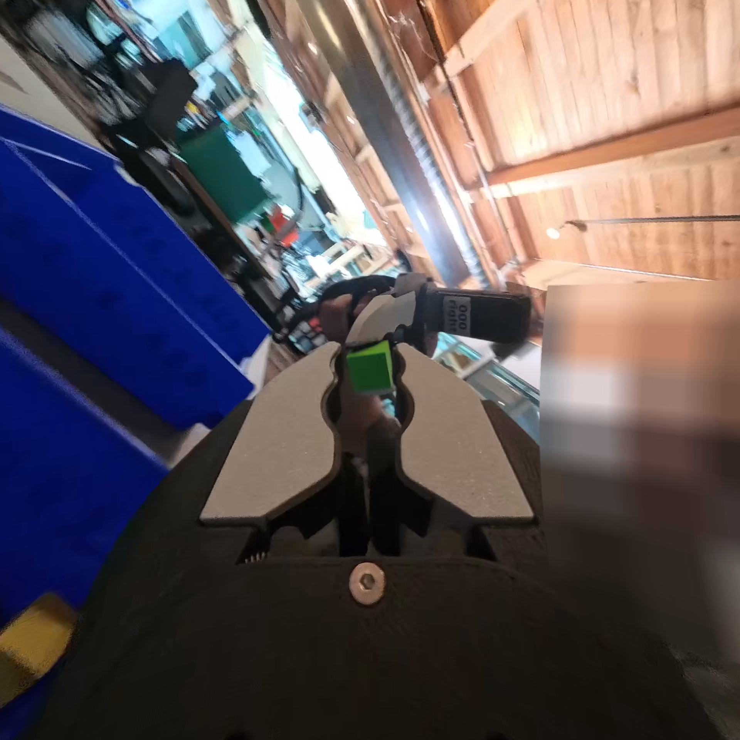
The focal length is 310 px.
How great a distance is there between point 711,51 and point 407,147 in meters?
2.66

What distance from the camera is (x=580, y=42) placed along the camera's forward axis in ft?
7.36

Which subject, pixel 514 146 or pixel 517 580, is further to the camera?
pixel 514 146

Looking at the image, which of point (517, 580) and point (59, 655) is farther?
point (59, 655)

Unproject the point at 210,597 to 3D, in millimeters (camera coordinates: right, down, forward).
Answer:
(-25, 35, 48)

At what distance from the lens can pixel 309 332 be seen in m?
4.50

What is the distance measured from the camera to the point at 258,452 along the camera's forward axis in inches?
3.04

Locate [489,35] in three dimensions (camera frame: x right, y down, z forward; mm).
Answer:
(956, -2684, 2489)

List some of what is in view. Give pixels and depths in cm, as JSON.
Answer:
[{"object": "green cube", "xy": [369, 370], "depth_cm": 13.3}, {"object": "yellow cube", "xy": [32, 648], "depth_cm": 13.5}]

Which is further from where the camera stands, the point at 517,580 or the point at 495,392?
the point at 495,392

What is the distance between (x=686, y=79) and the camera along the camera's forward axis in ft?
6.26

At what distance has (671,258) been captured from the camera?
2.66 metres

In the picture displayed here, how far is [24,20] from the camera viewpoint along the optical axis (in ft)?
8.77

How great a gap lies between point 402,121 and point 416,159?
50.4 cm

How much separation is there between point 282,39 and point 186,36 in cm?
143.1

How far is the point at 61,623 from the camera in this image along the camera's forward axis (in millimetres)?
147

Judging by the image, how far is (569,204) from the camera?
3.18 meters

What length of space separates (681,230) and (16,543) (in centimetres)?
370.5
